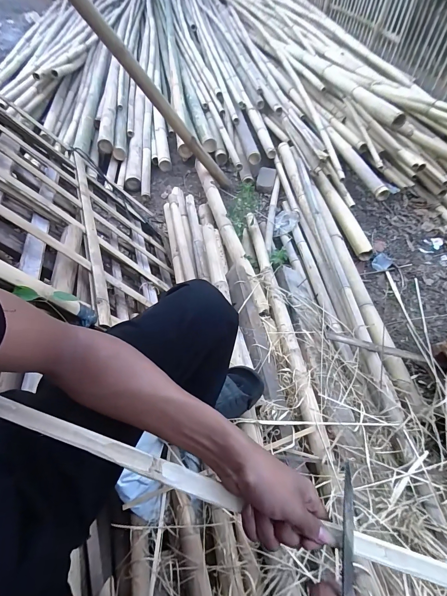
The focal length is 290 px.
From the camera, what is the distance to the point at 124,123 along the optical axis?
1.903 metres

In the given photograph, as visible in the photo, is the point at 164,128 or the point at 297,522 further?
the point at 164,128

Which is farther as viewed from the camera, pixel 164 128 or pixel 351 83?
pixel 351 83

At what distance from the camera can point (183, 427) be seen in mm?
311

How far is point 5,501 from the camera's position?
0.315 m

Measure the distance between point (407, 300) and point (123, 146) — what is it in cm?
177.1

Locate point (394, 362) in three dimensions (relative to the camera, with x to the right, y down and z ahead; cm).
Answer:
(59.0, 22.3, 100.3)

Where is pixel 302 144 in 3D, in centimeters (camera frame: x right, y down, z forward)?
(45.4, -88.7, 167.4)

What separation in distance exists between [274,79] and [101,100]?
4.377ft

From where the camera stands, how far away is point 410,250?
1.451 meters

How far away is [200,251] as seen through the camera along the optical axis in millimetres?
1205

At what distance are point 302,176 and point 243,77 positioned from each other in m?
1.173

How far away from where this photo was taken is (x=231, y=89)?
2239mm

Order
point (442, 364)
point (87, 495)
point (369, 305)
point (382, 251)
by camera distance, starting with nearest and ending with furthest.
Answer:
point (87, 495), point (442, 364), point (369, 305), point (382, 251)

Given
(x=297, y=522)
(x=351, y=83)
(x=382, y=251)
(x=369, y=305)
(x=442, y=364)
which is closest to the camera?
(x=297, y=522)

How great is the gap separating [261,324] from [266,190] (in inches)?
38.58

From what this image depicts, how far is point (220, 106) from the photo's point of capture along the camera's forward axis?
2.088 meters

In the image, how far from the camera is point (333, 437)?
73.6 cm

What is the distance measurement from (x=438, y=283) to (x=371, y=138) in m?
0.941

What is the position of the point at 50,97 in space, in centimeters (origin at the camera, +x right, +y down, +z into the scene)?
(-113.9, -131.5, 190.8)

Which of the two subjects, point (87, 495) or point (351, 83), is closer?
point (87, 495)

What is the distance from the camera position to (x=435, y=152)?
5.411 feet

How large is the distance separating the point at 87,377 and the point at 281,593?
0.528 meters
